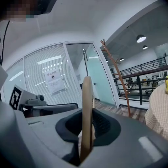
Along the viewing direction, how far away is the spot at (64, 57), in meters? About 1.080 meters
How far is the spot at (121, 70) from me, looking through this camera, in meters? About 6.161 meters
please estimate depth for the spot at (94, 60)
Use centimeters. About 167.6 centimeters
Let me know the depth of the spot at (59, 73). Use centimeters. About 101.2 centimeters
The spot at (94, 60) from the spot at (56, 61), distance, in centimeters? About 126.0 centimeters
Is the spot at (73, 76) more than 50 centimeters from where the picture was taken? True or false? True
